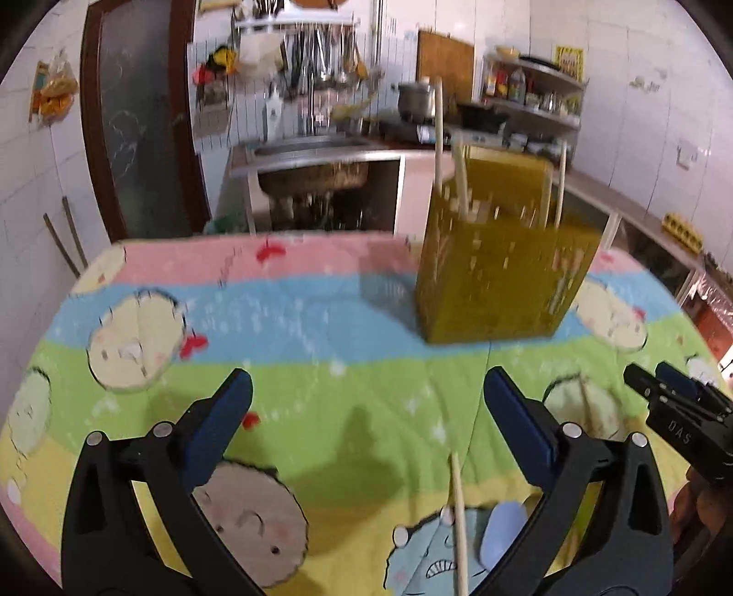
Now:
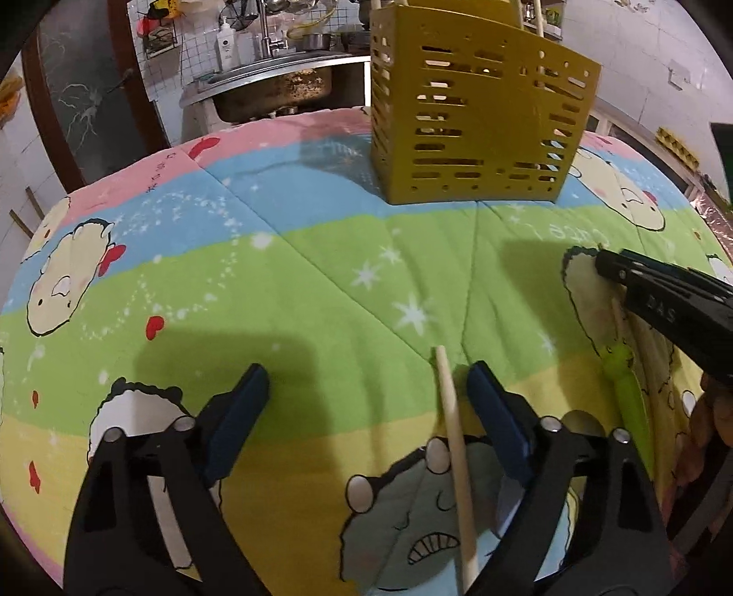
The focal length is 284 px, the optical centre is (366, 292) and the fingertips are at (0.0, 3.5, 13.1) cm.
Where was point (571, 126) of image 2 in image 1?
[571, 284]
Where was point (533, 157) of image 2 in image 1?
[538, 310]
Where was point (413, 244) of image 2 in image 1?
[442, 383]
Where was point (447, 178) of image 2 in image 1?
[471, 328]
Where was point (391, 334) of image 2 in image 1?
[424, 443]
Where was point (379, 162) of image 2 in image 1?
[421, 304]
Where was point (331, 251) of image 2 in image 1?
[388, 384]
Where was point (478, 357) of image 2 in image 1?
[477, 460]
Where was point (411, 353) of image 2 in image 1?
[435, 456]
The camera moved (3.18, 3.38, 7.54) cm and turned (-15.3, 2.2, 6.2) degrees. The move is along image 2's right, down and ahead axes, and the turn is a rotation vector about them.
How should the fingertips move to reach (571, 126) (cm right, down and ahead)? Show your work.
Same point in image 1: (571, 284)
Lens distortion: too large to triangulate
Depth by eye: about 13.6 cm
Right of the camera: about 14.7 cm
Down from the camera: about -11.9 cm
Offset = (right, down, depth) - fingertips = (14.7, -11.9, 13.6) - (0.0, 3.5, 13.1) = (14.7, -15.4, 0.5) cm
Would closing now pinch that exact spot? no
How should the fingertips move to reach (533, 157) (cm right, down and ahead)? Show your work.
Same point in image 1: (538, 310)
Lens distortion: too large to triangulate
Depth by eye: about 16.0 cm
Right of the camera: about 12.0 cm
Down from the camera: about -9.6 cm
Offset = (right, down, depth) - fingertips = (12.0, -9.6, 16.0) - (0.0, 3.5, 13.1) = (12.0, -13.1, 2.9) cm
Would closing now pinch that exact spot? no
